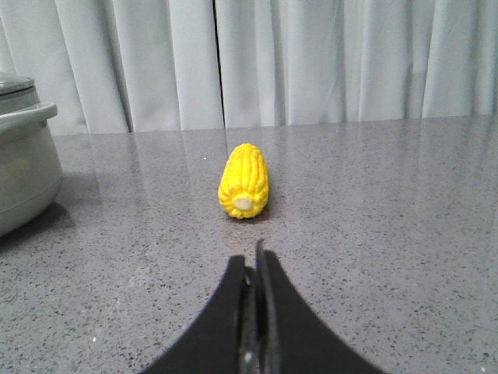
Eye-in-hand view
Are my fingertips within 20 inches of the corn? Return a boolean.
True
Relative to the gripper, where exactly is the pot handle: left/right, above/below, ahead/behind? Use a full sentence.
The pot handle is 7.6 inches left, 0.1 inches up and 9.6 inches forward.
